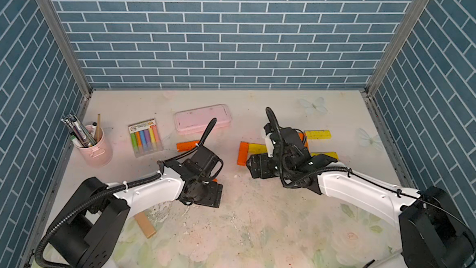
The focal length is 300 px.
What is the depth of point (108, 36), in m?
1.079
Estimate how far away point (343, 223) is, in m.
0.895
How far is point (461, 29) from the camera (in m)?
0.816
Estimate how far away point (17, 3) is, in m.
0.849
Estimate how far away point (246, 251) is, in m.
0.838
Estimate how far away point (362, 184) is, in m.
0.551
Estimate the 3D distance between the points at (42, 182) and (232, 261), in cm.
65.0
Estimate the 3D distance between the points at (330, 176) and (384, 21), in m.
0.721
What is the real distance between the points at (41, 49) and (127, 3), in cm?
31.2
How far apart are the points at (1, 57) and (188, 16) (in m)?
0.552
